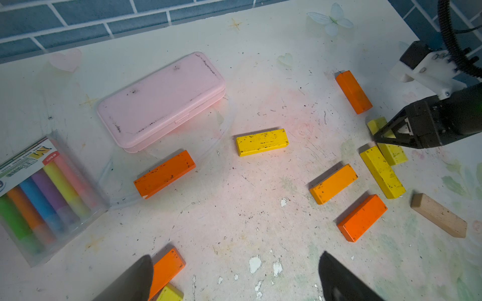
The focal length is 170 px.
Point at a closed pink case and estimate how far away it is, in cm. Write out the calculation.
Location: (161, 101)
Opposite edges: (109, 132), (215, 67)
Apparent size = sqrt((215 - 109)^2 + (132 - 67)^2) = 124 px
Actual size ≈ 19.3 cm
Distance from the camera = focal length * actual size / apparent size = 170 * 19.3 / 124 = 26.5 cm
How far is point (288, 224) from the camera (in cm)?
27.3
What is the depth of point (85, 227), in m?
0.235
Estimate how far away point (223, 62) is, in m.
0.342
